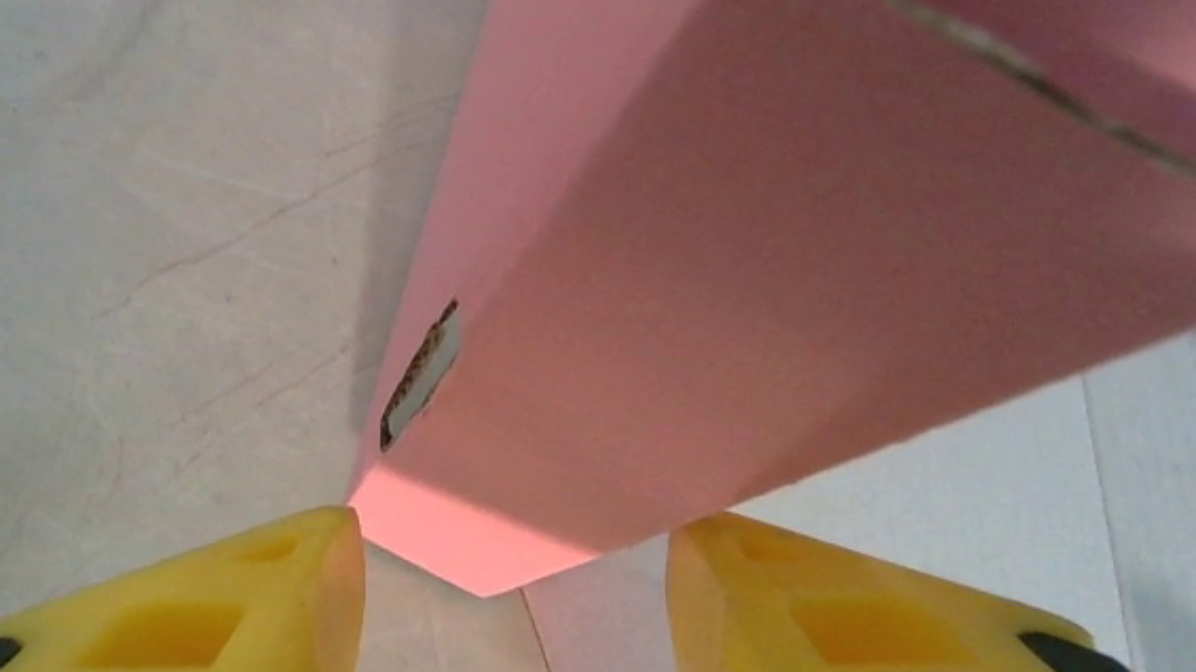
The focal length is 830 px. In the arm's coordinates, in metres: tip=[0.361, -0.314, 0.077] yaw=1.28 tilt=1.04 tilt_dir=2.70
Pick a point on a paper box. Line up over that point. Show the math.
Paper box: pixel (770, 218)
Going straight down, the gripper lands at: (432, 623)
Error right in the image ≈ 0.001 m
Error up in the image ≈ 0.008 m
Image right, in the arm's axes = (cos(yaw), sin(yaw)) = (cos(1.28), sin(1.28)) = (0.287, 0.958)
Image up, in the arm's axes = (-sin(yaw), cos(yaw)) = (-0.958, 0.287)
Move = error right × image right + error up × image up = 0.001 × (0.287, 0.958) + 0.008 × (-0.958, 0.287) = (-0.007, 0.003) m
Goal = tip + move = (0.361, -0.314) + (-0.007, 0.003) = (0.354, -0.311) m
Distance to move = √((-0.007)² + 0.003²) = 0.008 m
Lined up before the move (within 0.02 m)? 0.008 < 0.02, so yes
